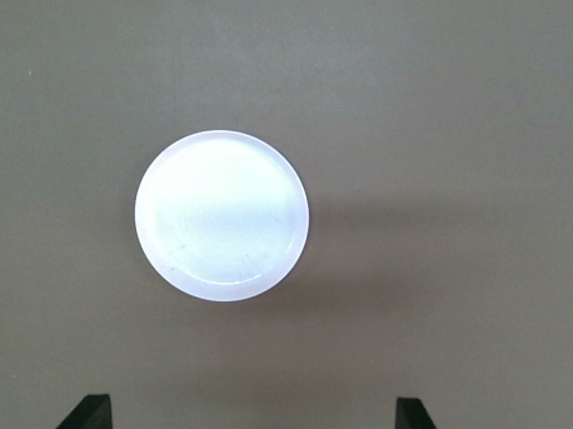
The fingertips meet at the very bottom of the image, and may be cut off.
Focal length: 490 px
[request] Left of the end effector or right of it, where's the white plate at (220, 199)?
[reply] left
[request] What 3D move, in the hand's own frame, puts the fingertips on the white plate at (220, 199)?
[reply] left by 6.1 cm, up by 5.4 cm, forward by 37.4 cm
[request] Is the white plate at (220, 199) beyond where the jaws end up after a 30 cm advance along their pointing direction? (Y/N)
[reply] Y
